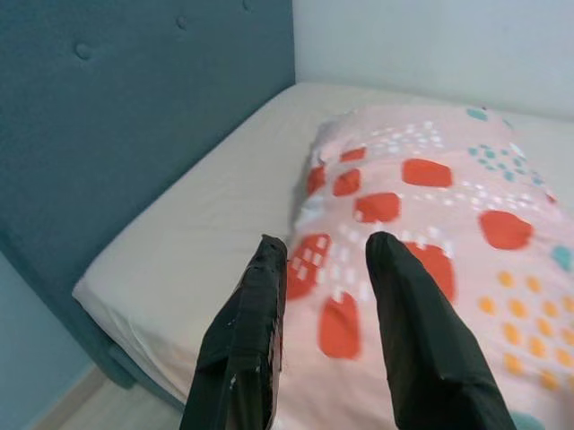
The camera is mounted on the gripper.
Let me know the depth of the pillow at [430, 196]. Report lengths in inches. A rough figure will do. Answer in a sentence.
The estimated depth of the pillow at [430, 196] from the camera is 16 in.
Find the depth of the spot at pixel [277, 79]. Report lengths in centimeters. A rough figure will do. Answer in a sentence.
The z-distance from the camera to the spot at pixel [277, 79] is 103 cm.
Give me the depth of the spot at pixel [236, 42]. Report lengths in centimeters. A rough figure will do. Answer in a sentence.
Measured from the camera, the spot at pixel [236, 42] is 84 cm away.
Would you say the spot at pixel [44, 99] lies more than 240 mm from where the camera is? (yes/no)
yes
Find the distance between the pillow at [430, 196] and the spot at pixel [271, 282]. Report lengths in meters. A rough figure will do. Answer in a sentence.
The distance from the pillow at [430, 196] to the spot at pixel [271, 282] is 0.37 m.
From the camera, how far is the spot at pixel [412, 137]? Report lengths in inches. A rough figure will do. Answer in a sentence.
The camera is separated from the spot at pixel [412, 137] by 21 in.
